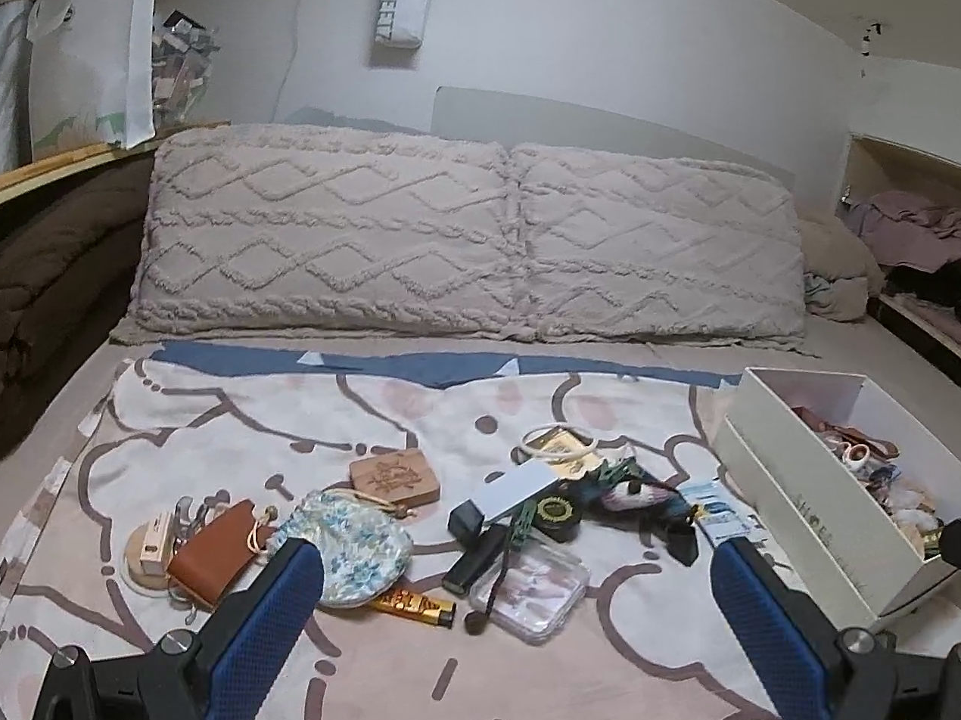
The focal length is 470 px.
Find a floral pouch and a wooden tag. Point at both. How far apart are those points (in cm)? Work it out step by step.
Floral pouch: at (356, 547), depth ≈ 33.0 cm
Wooden tag: at (395, 479), depth ≈ 41.0 cm
Offset in the image plane ≈ 4.4 cm
Depth offset = 41.0 - 33.0 = 8.0 cm
Total distance = √(offset in the image plane² + depth offset²) = √(4.4² + 8.0²) = 9.1 cm
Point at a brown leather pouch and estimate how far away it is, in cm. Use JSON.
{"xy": [209, 558], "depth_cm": 27.7}
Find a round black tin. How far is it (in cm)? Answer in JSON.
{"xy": [556, 514], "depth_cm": 38.6}
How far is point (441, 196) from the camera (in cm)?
69.5
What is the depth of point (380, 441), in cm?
46.2
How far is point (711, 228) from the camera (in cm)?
81.8
